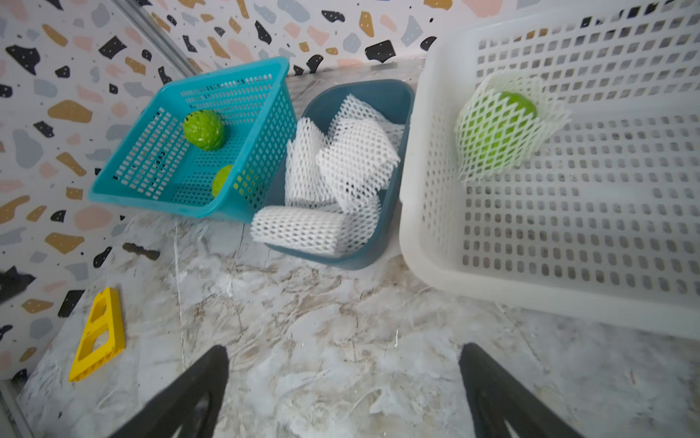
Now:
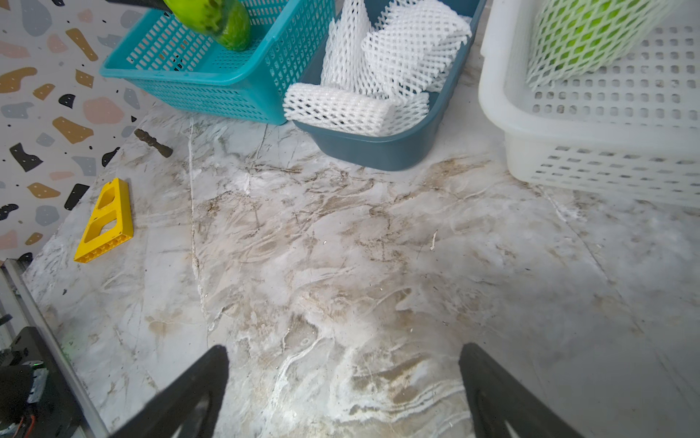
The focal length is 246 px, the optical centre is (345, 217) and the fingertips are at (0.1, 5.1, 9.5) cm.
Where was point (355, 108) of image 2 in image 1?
[312, 231]
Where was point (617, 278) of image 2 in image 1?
[551, 367]
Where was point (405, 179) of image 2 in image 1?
[367, 275]
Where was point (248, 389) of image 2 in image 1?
out of view
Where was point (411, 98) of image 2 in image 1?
[365, 203]
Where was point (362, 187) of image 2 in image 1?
[331, 284]
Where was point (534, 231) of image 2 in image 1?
[479, 323]
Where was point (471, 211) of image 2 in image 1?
[426, 305]
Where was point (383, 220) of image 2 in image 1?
[352, 318]
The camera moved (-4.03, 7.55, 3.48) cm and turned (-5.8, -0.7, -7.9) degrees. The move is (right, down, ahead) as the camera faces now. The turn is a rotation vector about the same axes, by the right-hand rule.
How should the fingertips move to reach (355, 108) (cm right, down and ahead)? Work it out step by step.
Match in image 1: (312, 231)
Lens distortion: small, but non-square pixels can throw off triangulation
Estimated depth ≈ 22.4 cm
Right of the camera ≈ 0.9 cm
Down from the camera ≈ -9.3 cm
Offset = (right, down, depth) − fingertips = (0.9, -9.3, 22.4) − (0.1, 5.1, 9.5) = (0.8, -14.4, 12.9) cm
If I closed now, would that point be between the fingertips? no
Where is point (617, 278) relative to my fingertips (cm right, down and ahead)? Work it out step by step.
Match in image 1: (551, 367)
Lens distortion: small
With the camera's turn undone = (551, 367) rotated by (5.8, 0.7, 7.9) degrees = (524, 361)
Disparity in x = 524 − 617 = -93 px
Pixels from centre = 524 − 345 = 179 px
Depth = (focal length × move right − pixels from centre × move ahead) / disparity = (246 × (-4.03) − 179 × 3.48) / (-93) = (-991.38 − 622.92) / (-93) = -1614.3 / (-93) = 17.4 cm
Right of the camera ≈ 19.4 cm
Down from the camera ≈ 4.0 cm
Offset = (right, down, depth) − fingertips = (19.4, 4.0, 17.4) − (0.1, 5.1, 9.5) = (19.3, -1.1, 7.9) cm
If I closed now, would that point be between the fingertips? no
